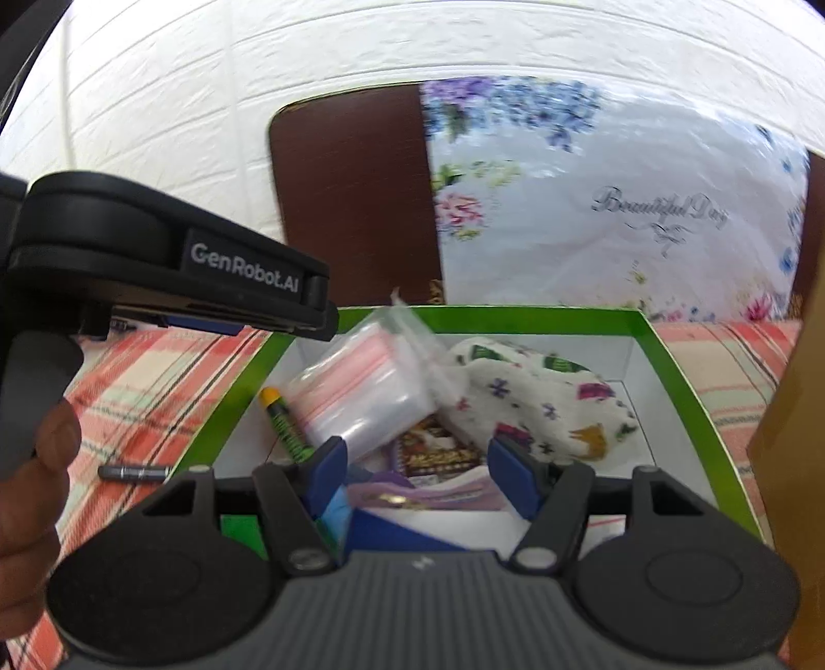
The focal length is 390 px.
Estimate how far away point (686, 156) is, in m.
0.281
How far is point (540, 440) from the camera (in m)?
0.201
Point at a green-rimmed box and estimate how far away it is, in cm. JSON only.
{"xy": [678, 378], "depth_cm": 19.5}
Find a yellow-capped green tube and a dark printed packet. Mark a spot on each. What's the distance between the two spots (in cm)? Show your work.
Yellow-capped green tube: pixel (284, 423), depth ≈ 21.7 cm
Dark printed packet: pixel (438, 453), depth ≈ 22.5 cm
Difference across the image ≈ 9.3 cm
Depth difference = 22.5 - 21.7 = 0.8 cm
Straight-line distance = sqrt(difference across the image^2 + depth difference^2) = sqrt(9.3^2 + 0.8^2) = 9.3 cm
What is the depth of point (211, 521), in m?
0.061
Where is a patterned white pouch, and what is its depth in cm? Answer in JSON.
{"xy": [545, 402], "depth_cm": 20.4}
